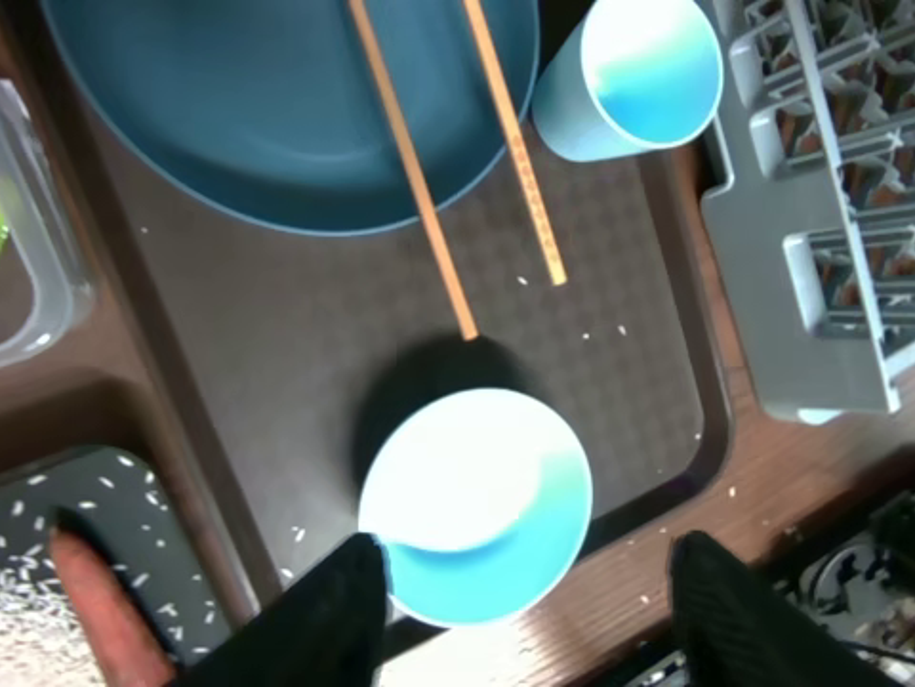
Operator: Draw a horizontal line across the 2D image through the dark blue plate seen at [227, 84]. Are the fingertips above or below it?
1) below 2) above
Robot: 1
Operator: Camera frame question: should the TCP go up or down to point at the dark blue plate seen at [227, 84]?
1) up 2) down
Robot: 1
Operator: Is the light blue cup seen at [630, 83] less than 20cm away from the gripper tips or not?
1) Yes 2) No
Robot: 2
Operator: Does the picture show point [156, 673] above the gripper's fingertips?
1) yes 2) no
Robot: 2
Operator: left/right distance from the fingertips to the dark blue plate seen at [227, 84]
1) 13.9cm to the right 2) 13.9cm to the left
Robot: 2
